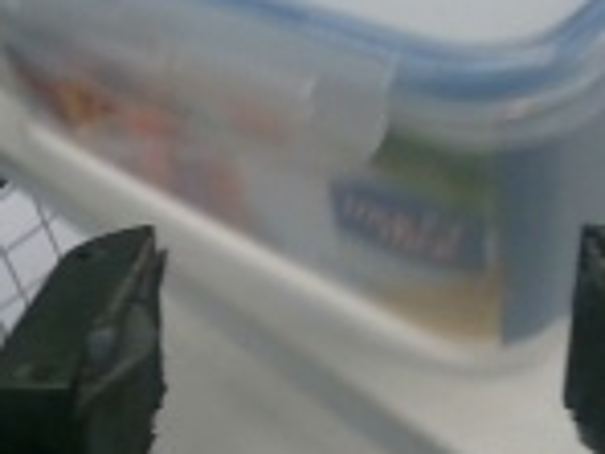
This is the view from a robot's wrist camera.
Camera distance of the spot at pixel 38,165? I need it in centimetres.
24.3
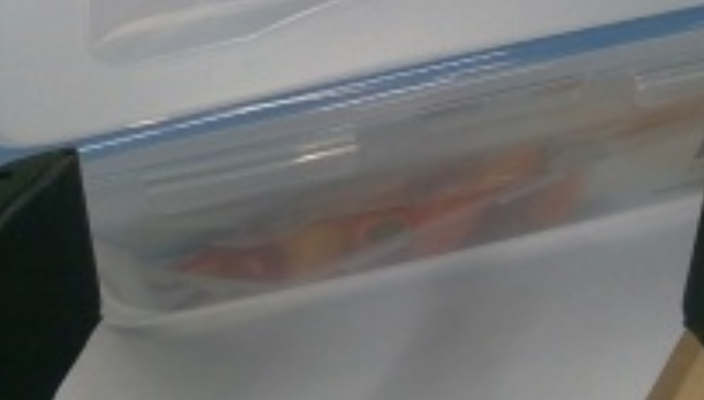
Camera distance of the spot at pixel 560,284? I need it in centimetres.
18.1
